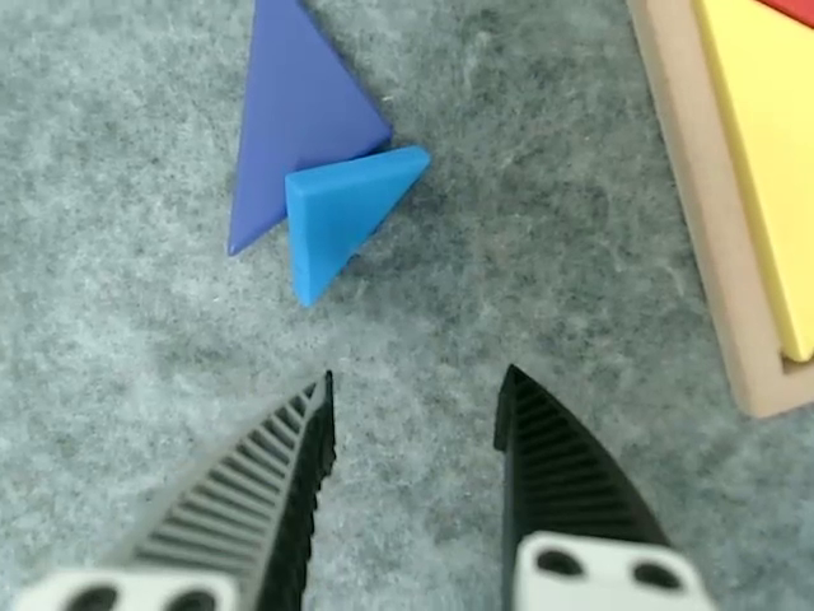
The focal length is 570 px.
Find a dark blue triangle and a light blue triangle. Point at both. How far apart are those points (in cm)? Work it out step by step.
Dark blue triangle: pixel (295, 110), depth ~ 13.4 cm
Light blue triangle: pixel (337, 211), depth ~ 13.2 cm
Offset across the image ~ 2.6 cm
Depth offset = 13.4 - 13.2 = 0.2 cm
Distance = sqrt(offset across the image**2 + depth offset**2) = sqrt(2.6**2 + 0.2**2) = 2.6 cm
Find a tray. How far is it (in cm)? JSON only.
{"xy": [693, 217], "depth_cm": 14.3}
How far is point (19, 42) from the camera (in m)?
0.140
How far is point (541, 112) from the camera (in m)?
0.144
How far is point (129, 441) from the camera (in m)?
0.158
